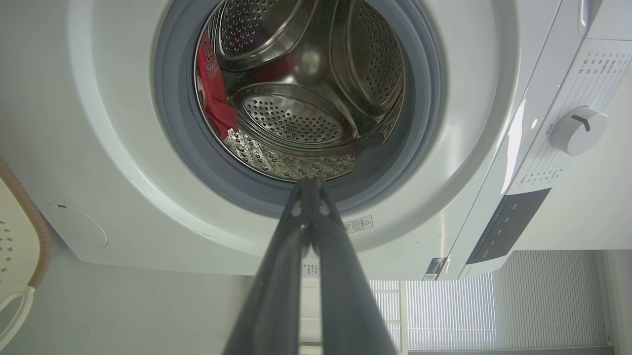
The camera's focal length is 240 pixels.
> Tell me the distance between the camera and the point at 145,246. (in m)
0.424 meters
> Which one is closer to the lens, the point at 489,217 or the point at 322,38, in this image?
the point at 489,217
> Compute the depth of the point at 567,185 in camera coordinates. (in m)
0.354 meters
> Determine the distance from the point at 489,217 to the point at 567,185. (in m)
0.128 meters
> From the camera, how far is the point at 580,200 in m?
0.376 meters
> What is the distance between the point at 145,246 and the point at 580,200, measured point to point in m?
0.733 meters
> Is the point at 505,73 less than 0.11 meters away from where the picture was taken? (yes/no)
no
